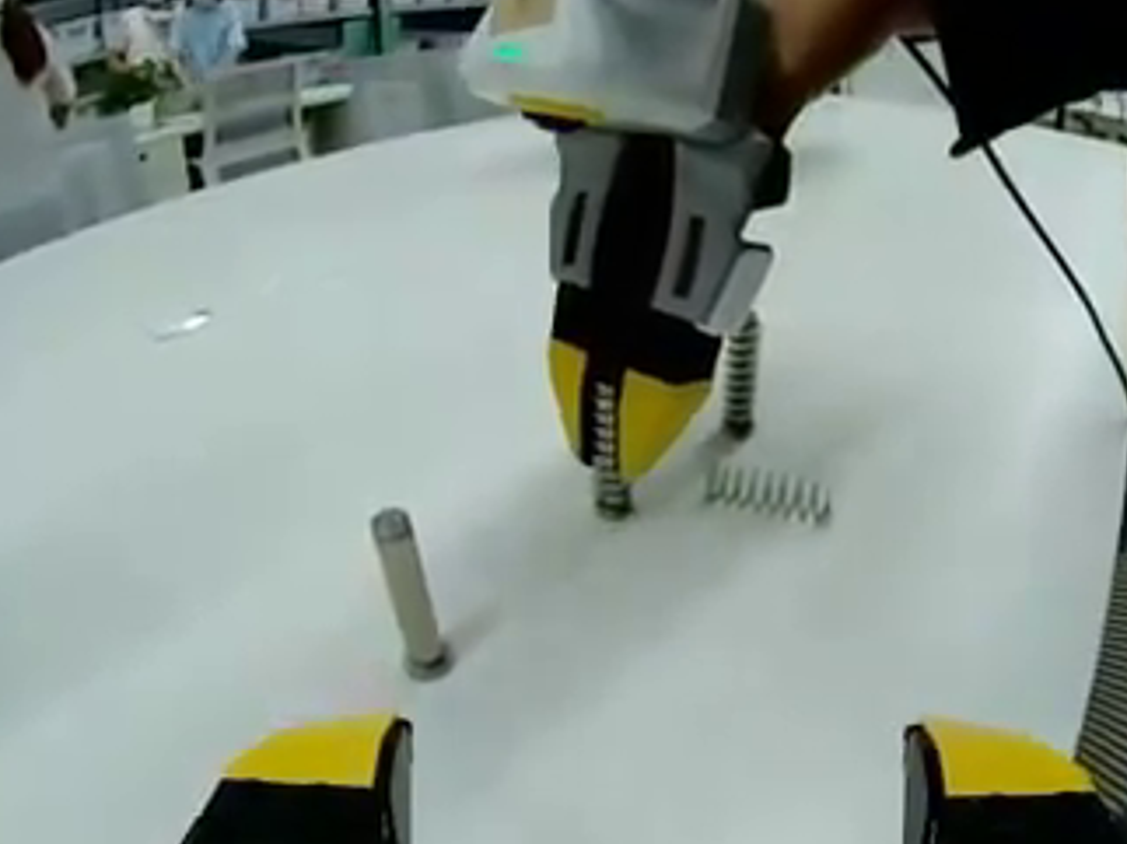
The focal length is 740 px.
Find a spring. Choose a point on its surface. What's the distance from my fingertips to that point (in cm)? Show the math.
Where the fingertips would meet: pixel (695, 732), depth: about 11.6 cm
Spring: pixel (740, 488), depth: about 30.5 cm
Forward = object depth - fingertip depth = 30.5 - 11.6 = 18.9 cm
Right of the fingertips: about 2.4 cm
Down from the fingertips: about -1.6 cm
Straight-line distance = sqrt(forward^2 + right^2 + down^2) = sqrt(18.9^2 + 2.4^2 + (-1.6)^2) = 19.1 cm
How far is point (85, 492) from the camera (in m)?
0.280
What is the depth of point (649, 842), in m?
0.164
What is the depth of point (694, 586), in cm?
25.2
